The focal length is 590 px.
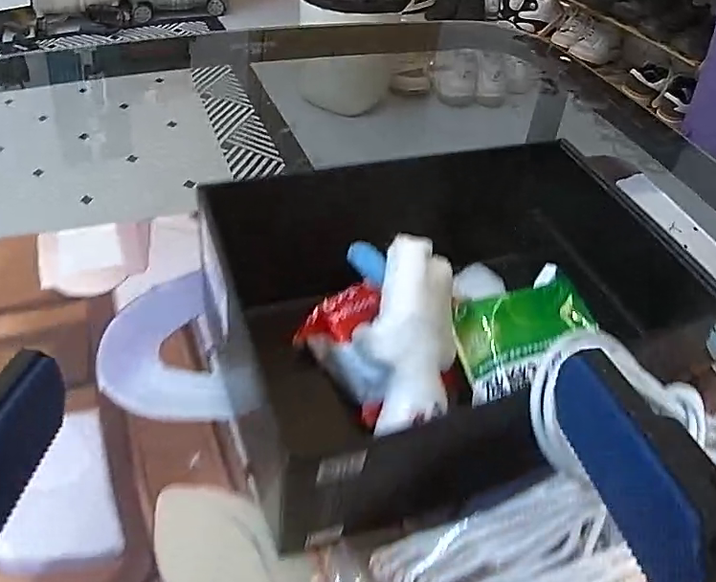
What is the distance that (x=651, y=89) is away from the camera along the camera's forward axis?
1431 mm

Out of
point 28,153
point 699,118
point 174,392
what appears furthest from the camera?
point 699,118

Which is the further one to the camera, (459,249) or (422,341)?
(459,249)

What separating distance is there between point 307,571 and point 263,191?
0.446 ft

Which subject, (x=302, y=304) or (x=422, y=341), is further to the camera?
(x=302, y=304)

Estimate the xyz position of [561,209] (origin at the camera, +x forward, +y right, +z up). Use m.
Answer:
(0.268, 0.097, 0.036)

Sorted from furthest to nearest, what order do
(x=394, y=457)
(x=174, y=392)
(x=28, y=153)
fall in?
(x=28, y=153) > (x=174, y=392) > (x=394, y=457)

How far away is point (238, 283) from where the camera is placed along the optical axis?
0.237 meters

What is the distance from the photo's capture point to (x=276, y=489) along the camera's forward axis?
154 millimetres

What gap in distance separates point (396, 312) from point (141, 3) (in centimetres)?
172.4

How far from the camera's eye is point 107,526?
17.9cm

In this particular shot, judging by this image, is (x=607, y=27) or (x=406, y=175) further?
(x=607, y=27)

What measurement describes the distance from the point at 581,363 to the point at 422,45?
514mm

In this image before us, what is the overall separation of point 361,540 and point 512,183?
0.167 meters

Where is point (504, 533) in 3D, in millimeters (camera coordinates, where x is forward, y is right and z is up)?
(166, 45, -75)

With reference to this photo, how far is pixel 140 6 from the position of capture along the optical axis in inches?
60.50

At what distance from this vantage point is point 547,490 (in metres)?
0.171

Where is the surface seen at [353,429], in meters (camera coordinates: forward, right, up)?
(0.216, -0.001, -0.052)

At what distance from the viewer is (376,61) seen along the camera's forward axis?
51.5 cm

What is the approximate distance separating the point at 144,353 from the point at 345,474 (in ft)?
0.408

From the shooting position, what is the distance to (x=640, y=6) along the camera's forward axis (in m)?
1.356

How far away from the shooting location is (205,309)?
0.844ft

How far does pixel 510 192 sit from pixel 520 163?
0.050 feet
